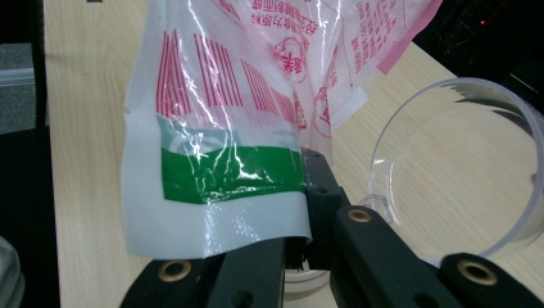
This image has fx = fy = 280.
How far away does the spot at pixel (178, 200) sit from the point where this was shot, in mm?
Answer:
69 millimeters.
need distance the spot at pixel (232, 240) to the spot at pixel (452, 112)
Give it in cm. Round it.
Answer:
13 centimeters.
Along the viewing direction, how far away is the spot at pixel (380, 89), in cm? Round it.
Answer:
42 centimeters.
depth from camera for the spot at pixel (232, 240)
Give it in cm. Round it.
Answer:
7 centimeters.
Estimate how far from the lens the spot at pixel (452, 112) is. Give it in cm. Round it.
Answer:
14 centimeters.
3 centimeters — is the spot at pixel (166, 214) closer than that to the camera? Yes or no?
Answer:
No.
